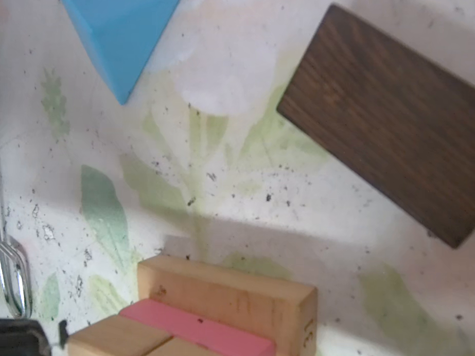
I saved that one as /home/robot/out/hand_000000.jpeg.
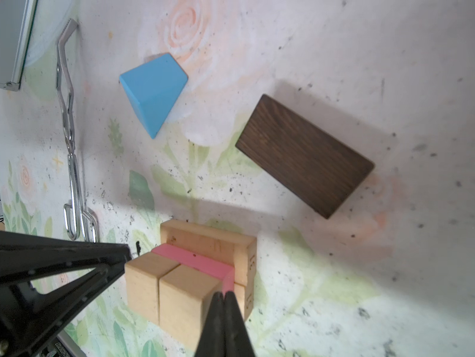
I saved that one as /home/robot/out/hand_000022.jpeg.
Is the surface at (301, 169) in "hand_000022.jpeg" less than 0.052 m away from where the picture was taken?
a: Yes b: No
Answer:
b
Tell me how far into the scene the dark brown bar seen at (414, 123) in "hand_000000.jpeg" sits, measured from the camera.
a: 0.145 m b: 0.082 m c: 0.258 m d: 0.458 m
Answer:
b
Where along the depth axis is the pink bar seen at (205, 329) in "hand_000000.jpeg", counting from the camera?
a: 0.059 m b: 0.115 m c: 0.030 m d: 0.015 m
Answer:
b
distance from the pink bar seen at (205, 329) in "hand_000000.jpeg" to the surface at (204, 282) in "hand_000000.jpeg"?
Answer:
0.016 m.
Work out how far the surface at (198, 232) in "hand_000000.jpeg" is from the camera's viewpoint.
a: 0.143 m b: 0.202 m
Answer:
a
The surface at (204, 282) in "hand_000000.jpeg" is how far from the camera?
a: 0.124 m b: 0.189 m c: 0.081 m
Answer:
a
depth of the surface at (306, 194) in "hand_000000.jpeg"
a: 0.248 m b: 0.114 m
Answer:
b
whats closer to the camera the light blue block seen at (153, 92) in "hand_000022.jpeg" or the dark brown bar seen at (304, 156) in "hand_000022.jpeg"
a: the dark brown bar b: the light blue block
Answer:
a
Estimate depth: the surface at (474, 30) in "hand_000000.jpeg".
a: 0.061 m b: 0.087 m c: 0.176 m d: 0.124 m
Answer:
b
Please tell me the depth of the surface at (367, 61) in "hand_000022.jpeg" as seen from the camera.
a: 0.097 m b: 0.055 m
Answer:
a
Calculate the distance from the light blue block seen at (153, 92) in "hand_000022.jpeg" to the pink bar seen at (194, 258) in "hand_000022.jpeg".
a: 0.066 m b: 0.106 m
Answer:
b
